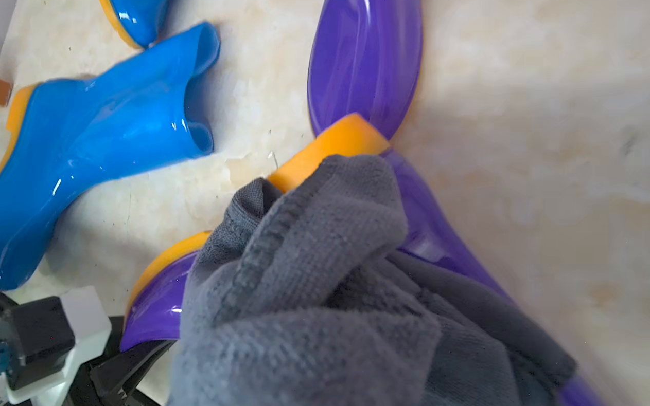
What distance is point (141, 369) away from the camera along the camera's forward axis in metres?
0.24

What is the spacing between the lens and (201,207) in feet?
1.06

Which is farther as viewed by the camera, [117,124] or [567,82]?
[117,124]

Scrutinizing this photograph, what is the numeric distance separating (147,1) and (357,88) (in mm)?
255

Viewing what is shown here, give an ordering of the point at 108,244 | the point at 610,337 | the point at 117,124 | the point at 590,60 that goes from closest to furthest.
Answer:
the point at 610,337
the point at 590,60
the point at 117,124
the point at 108,244

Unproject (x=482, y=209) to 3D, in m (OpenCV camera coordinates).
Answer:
(0.103, 0.004, 0.253)

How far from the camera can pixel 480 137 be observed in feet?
0.86

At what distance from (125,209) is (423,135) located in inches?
12.26

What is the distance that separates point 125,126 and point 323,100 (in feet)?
0.65

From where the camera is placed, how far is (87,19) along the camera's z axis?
0.44m

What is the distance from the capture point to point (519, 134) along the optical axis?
0.837ft

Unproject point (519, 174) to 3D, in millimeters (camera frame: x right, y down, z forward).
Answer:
(124, -17, 251)

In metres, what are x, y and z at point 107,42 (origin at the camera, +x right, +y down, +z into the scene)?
(-0.292, -0.201, 0.418)

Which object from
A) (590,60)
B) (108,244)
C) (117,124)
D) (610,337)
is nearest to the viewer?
(610,337)

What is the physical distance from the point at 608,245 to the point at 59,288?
50.5cm

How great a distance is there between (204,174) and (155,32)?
0.527 feet

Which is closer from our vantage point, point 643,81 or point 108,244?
point 643,81

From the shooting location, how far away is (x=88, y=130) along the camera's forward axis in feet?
1.10

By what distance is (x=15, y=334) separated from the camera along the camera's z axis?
15.3 cm

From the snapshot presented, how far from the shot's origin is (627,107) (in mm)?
241

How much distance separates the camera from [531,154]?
0.25 meters

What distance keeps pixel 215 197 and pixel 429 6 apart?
23.6cm

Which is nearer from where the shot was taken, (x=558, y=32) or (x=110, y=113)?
(x=558, y=32)
